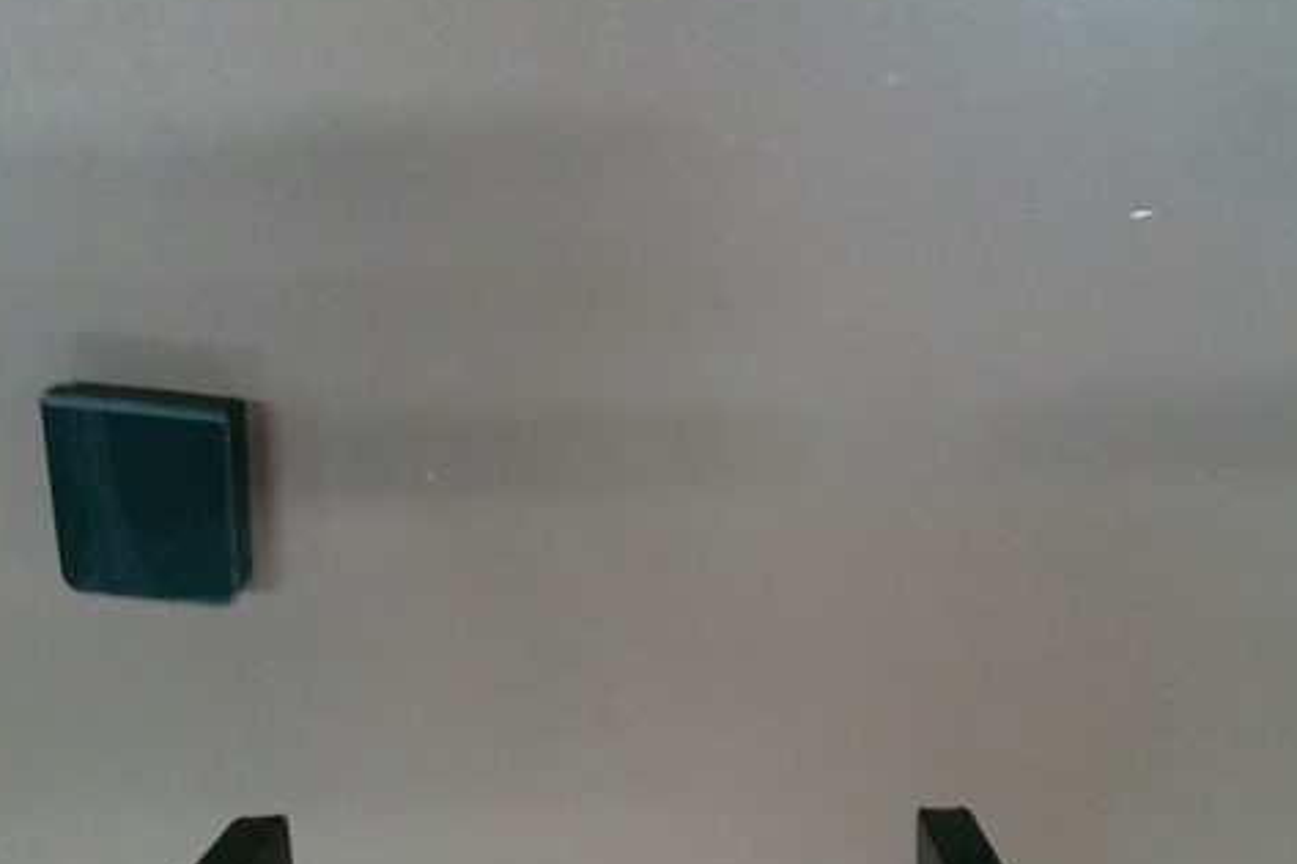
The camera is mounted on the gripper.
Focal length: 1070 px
Jaw opening for the phone (m)?
Answer: About 0.074 m
